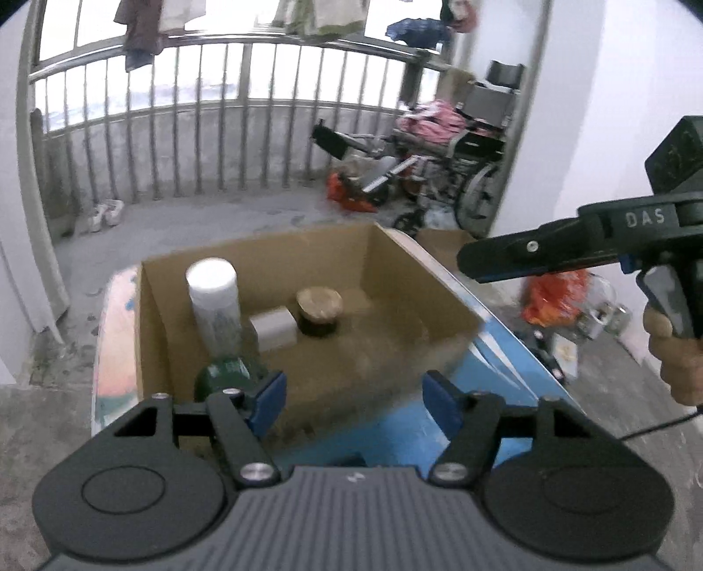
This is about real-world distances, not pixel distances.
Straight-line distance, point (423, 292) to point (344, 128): 2081 mm.
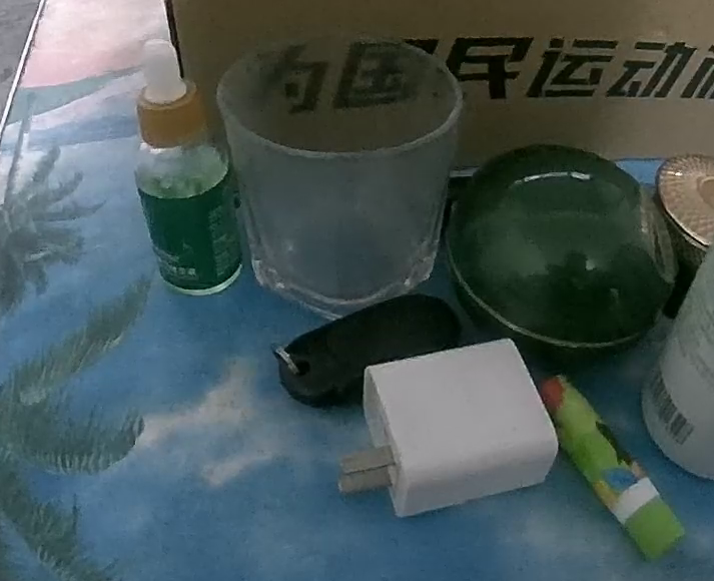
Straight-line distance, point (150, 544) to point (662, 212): 212 mm.
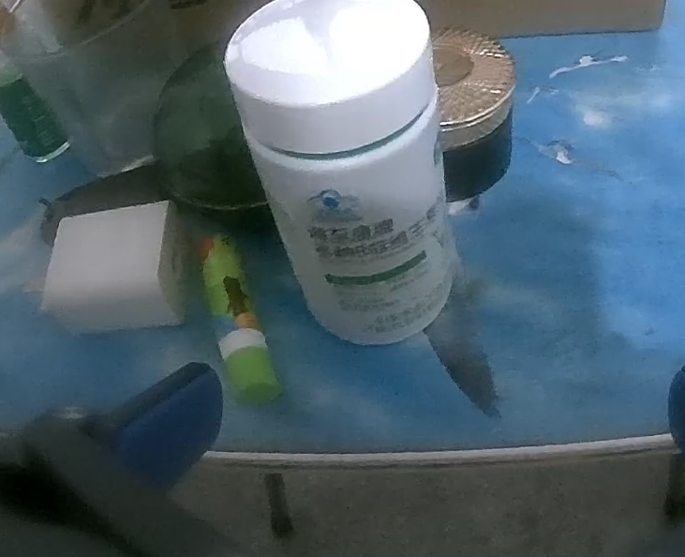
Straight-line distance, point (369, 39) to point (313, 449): 130 mm.
